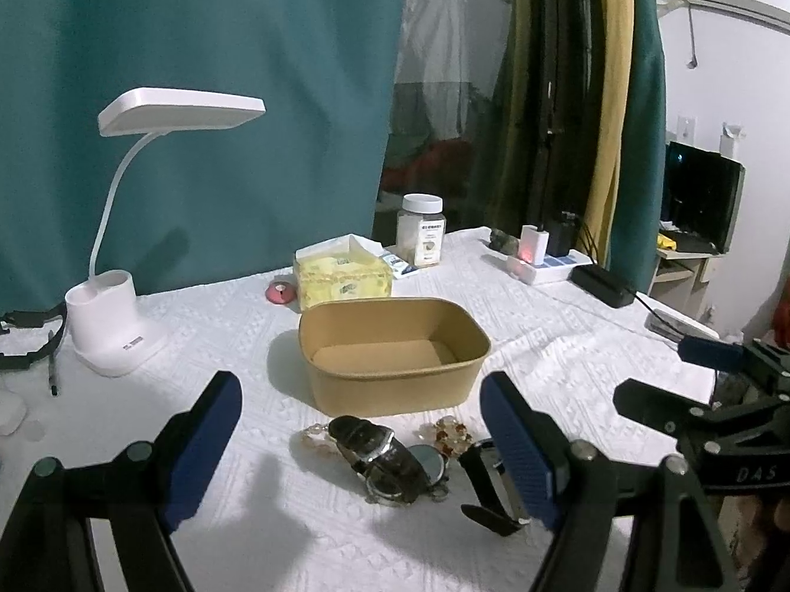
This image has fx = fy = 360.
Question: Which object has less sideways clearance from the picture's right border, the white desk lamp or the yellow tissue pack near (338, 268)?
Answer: The yellow tissue pack.

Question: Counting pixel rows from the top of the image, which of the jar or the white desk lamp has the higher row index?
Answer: The white desk lamp.

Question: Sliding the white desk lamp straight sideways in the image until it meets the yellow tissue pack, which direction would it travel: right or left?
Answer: Right.

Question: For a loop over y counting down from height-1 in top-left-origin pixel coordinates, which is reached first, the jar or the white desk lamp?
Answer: The white desk lamp.

